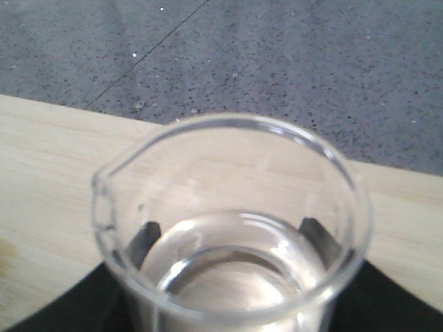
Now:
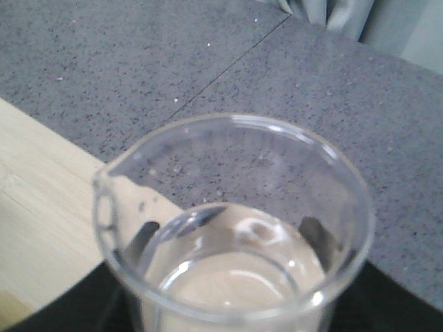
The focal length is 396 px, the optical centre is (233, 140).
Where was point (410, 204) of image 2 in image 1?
[402, 72]
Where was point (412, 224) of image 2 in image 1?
[410, 87]
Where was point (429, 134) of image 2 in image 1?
[407, 17]
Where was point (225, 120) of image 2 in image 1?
moved
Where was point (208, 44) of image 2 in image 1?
[161, 9]
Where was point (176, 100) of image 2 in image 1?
[135, 55]
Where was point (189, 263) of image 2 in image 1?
moved
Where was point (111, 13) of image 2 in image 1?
[60, 10]
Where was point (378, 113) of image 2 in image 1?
[349, 15]
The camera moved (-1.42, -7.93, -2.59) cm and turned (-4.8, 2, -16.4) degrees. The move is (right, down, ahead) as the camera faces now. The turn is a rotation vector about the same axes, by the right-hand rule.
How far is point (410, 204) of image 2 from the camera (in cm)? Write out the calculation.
Same point in image 1: (402, 72)
Lens distortion: small
Corrected for the turn = (402, 72) rotated by (4.8, -2, 16.4) degrees = (405, 88)
Shift in y = 88 − 204 = -116 px
Pixels from centre = 88 − 140 = -52 px
Depth = (focal length × move down − pixels from centre × move ahead) / shift = (396 × (-7.93) − (-52) × (-2.59)) / (-116) = (-3140.28 − 134.68) / (-116) = -3274.96 / (-116) = 28.2 cm
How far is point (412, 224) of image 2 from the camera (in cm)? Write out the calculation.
Same point in image 1: (410, 87)
Lens distortion: small
Corrected for the turn = (410, 87) rotated by (4.8, -2, 16.4) degrees = (408, 105)
Shift in y = 105 − 224 = -119 px
Pixels from centre = 105 − 140 = -35 px
Depth = (focal length × move down − pixels from centre × move ahead) / shift = (396 × (-7.93) − (-35) × (-2.59)) / (-119) = (-3140.28 − 90.65) / (-119) = -3230.93 / (-119) = 27.2 cm
